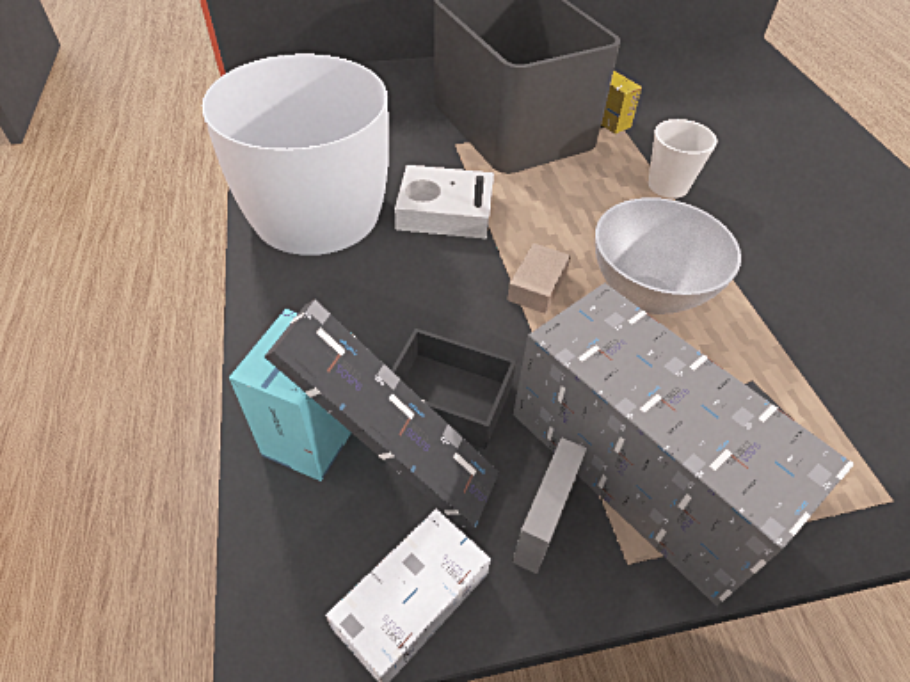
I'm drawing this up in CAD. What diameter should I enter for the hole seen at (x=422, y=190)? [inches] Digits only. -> 2
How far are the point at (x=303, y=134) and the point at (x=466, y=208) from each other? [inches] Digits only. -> 9
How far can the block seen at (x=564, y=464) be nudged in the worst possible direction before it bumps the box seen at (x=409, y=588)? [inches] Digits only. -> 1
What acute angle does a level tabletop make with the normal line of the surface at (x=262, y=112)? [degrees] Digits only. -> 4
